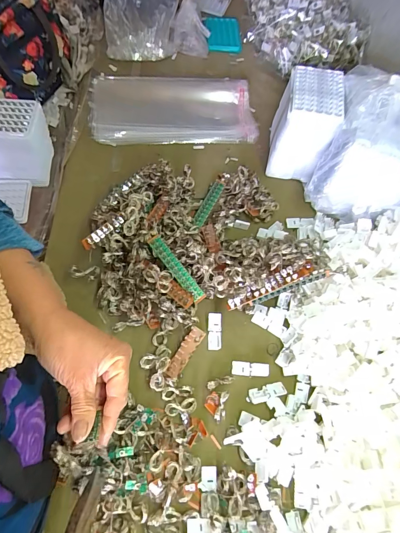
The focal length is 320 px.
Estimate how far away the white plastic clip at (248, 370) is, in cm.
48.8
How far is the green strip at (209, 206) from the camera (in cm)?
59.8
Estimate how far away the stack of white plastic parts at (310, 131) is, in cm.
60.5
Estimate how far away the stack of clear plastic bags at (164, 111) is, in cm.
68.8
